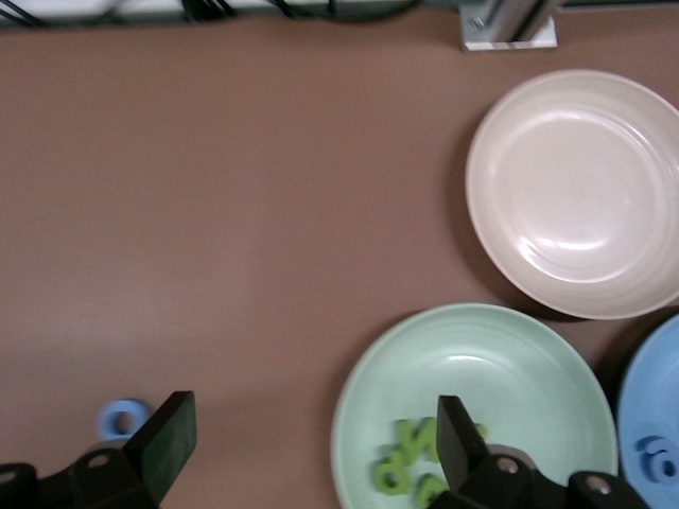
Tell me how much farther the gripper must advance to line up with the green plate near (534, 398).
About 5.3 in, forward only.
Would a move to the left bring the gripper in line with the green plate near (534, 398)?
No
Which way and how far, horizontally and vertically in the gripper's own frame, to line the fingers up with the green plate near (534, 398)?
Go 6.0 in right and 2.1 in down.
